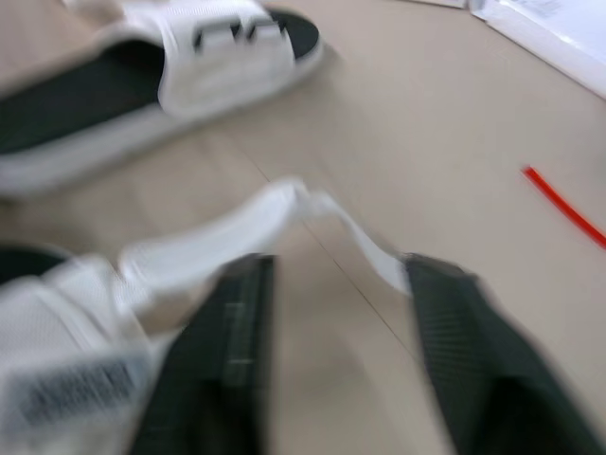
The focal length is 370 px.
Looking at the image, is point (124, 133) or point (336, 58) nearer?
point (124, 133)

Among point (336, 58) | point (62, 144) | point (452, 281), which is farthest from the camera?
point (336, 58)

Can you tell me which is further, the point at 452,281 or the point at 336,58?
the point at 336,58

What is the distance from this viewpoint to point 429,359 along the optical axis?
3.19 inches

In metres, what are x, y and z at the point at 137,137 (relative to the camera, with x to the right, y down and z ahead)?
(-0.100, -0.055, 0.221)

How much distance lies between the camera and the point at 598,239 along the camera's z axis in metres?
0.223

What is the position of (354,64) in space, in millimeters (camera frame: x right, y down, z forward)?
(42, -134, 299)

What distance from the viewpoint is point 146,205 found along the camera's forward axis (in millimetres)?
218

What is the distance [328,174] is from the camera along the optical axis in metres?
0.235

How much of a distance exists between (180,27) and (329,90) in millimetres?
121

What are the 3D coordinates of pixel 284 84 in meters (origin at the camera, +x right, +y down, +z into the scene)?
(-0.014, -0.104, 0.264)

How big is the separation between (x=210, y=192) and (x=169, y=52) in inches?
3.10

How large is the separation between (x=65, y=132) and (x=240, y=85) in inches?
4.16

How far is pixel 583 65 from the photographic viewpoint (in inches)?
12.10

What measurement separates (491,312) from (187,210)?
18.3cm

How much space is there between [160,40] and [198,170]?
0.246 ft

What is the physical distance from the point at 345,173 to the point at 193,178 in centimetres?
9.5

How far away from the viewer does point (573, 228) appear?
0.744ft

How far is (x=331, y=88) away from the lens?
0.281m

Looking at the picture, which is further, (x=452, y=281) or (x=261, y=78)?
(x=261, y=78)

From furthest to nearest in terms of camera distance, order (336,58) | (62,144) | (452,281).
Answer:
1. (336,58)
2. (62,144)
3. (452,281)

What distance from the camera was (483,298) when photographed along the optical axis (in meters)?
0.072

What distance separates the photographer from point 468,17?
0.357 meters
